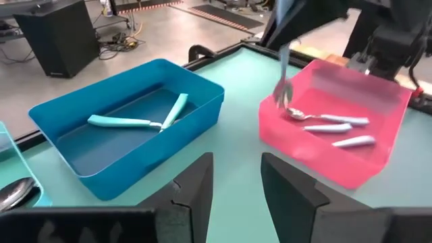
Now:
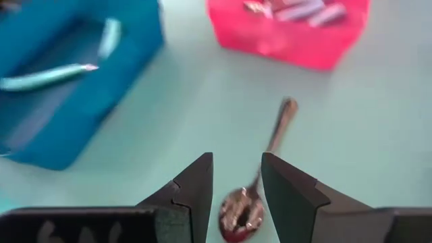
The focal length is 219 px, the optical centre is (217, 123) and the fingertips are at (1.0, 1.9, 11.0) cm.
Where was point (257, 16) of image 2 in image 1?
[290, 125]
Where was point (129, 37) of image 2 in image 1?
[194, 113]
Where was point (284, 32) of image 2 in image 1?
[312, 144]
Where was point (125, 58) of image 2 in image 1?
[185, 128]
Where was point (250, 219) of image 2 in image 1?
out of view
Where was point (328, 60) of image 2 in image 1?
[353, 180]
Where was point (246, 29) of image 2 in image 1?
[281, 132]
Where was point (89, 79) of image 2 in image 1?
[153, 135]
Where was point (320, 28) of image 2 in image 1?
[345, 150]
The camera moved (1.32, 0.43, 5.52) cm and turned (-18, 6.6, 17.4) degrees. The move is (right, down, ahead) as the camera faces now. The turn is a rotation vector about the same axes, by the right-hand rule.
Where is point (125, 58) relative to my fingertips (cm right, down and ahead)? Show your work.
Same point in image 1: (185, 128)
Lens distortion: small
Without the rotation = (185, 128) rotated by (18, -6.6, -17.4) degrees = (150, 72)
Shift in x = 150 - 125 = 25 px
Pixels from centre = 150 - 217 = -67 px
Depth = (focal length * move right - pixels from centre * move ahead) / shift = (219 * 1.32 - (-67) * 5.52) / 25 = (289.08 - (-369.84)) / 25 = 658.92 / 25 = 26.4 cm
Right of the camera ~ -11.3 cm
Down from the camera ~ -7.9 cm
Offset = (right, down, depth) - fingertips = (-11.3, -7.9, 26.4) - (1.0, 1.9, 11.0) = (-12.3, -9.8, 15.4) cm
Between the fingers? no
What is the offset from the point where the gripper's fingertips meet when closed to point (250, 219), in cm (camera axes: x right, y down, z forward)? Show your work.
Same point in image 1: out of view, so can't triangulate
Depth by eye ~ 18.6 cm
Right of the camera = (x - centre x) * depth / focal length = (250 - 217) * 18.6 / 219 = 2.8 cm
Down from the camera = (y - centre y) * depth / focal length = (219 - 123) * 18.6 / 219 = 8.2 cm
Offset = (right, down, depth) - fingertips = (2.8, 8.2, 18.6) - (1.0, 1.9, 11.0) = (1.8, 6.3, 7.6) cm
Between the fingers? no
